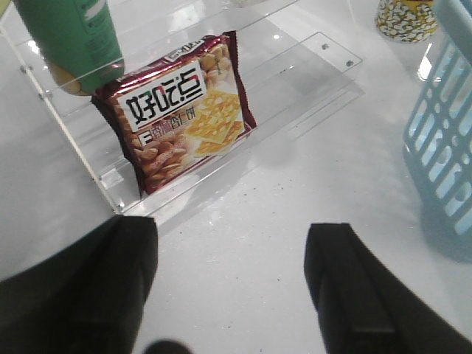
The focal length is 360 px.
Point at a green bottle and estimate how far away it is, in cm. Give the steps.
Pixel: (70, 40)
Endpoints: (41, 53), (111, 17)
Apparent size = √((111 − 41)² + (53 − 17)²) = 79 px
Real size ≈ 6.5 cm
Depth = focal length × real size ÷ apparent size = 360 × 6.5 ÷ 79 = 29.6 cm
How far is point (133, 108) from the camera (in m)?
0.308
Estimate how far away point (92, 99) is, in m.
0.305
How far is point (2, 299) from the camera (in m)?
0.069
